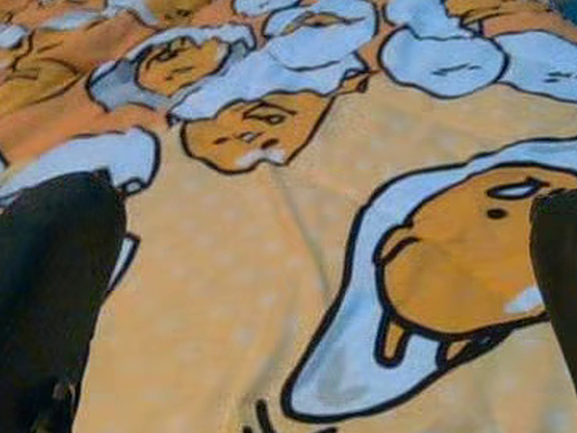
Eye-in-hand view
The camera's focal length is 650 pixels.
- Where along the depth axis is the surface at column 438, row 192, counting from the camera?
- approximately 42.6 cm
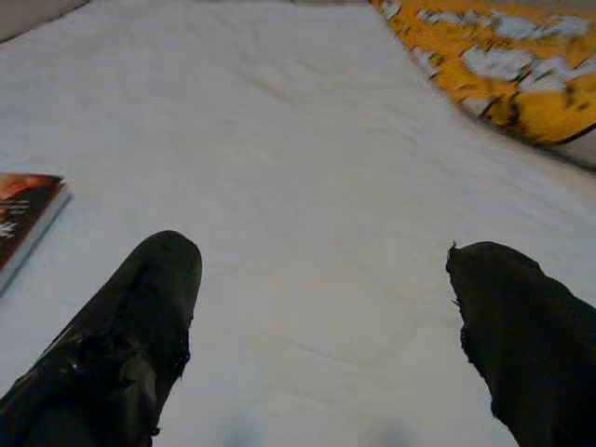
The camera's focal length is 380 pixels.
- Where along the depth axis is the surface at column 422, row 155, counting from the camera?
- approximately 45.5 cm
